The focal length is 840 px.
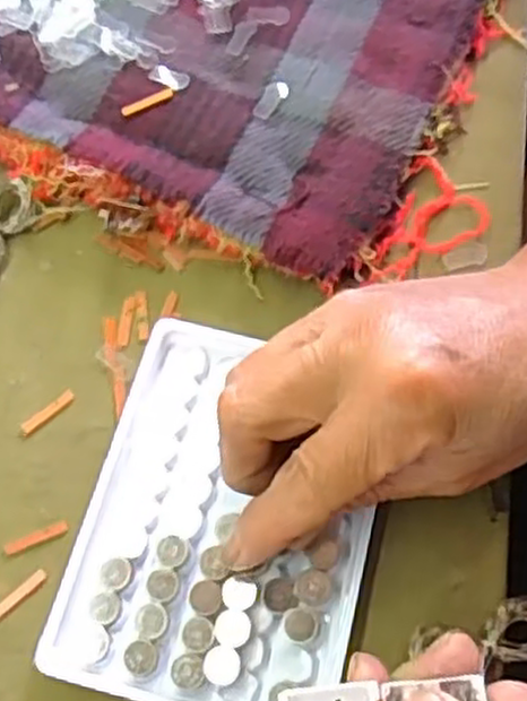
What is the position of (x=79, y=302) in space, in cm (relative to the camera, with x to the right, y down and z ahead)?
(-7.2, -1.9, 32.6)

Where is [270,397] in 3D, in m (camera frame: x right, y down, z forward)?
(0.002, 0.014, 0.244)

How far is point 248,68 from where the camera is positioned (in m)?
0.358

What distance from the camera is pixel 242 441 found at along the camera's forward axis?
0.818 ft

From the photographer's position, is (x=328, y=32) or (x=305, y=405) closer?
(x=305, y=405)

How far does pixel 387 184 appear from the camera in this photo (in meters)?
0.332

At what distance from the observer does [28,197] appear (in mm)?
339

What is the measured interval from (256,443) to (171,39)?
0.200 m

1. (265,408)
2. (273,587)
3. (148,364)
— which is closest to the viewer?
(265,408)

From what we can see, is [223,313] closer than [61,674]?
No

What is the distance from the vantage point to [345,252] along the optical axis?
12.54 inches

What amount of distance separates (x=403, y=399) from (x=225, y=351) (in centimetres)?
10.0

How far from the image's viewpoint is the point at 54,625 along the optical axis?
267 mm

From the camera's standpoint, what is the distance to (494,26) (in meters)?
0.377

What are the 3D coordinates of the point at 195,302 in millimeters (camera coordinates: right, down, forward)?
(-27, -19, 327)

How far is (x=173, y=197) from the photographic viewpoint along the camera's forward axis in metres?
0.328

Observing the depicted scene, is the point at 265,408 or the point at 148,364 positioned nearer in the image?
the point at 265,408

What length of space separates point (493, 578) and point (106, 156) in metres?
0.213

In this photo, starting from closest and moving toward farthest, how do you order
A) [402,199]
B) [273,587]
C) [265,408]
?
[265,408], [273,587], [402,199]

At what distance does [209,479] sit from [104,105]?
6.45 inches

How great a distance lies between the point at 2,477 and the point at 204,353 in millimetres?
86

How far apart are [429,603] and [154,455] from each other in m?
0.106

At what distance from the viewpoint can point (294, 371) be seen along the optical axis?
0.245 meters
